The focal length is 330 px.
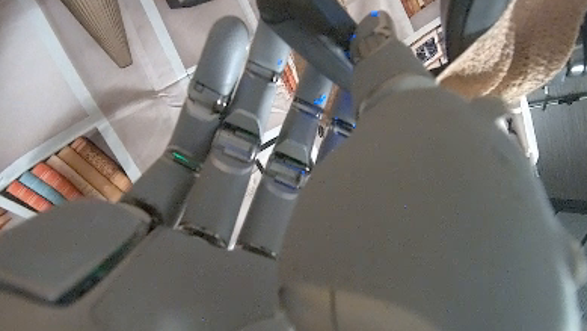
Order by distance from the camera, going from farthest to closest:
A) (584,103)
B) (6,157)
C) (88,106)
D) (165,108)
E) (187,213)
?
(584,103), (165,108), (88,106), (6,157), (187,213)

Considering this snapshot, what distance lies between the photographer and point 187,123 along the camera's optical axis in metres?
0.112

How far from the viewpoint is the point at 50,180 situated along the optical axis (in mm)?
483

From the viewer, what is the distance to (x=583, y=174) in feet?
5.969

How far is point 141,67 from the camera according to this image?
1.780 feet

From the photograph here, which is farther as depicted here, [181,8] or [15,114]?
[181,8]

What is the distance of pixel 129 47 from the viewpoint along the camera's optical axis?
528 mm

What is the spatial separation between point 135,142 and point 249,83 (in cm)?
46.6

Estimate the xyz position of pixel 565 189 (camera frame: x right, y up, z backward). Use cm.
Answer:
(150.5, -12.6, -190.9)

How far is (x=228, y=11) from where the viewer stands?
0.609 m

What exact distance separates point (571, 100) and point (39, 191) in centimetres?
217.9

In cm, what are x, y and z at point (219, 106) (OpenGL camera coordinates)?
(-2.6, 1.9, -11.6)

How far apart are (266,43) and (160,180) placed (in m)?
0.059

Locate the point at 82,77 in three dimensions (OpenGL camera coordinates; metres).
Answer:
(-0.321, 0.122, -0.502)

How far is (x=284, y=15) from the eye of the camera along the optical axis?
0.329ft

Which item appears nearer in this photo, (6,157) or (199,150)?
(199,150)

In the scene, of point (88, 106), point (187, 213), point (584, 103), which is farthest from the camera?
point (584, 103)

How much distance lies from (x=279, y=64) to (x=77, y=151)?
1.590 feet

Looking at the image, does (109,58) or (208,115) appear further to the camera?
(109,58)

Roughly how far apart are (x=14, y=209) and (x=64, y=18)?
259 millimetres

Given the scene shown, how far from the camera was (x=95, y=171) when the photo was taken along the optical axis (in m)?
0.497

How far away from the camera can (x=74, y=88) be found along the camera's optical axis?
49.6cm

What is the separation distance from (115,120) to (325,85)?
478 millimetres
